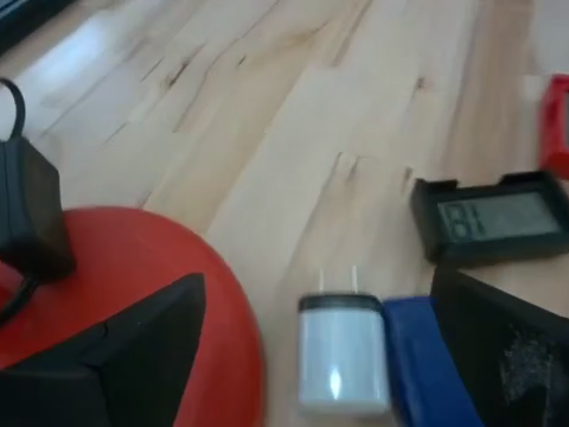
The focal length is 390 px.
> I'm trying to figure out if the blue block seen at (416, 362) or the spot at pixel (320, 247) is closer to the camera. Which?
blue block seen at (416, 362)
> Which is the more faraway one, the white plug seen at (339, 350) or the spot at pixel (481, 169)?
spot at pixel (481, 169)
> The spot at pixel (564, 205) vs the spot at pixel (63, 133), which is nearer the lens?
spot at pixel (564, 205)
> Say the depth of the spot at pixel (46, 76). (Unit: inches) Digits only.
10.6
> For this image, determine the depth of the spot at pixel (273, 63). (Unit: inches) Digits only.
10.1
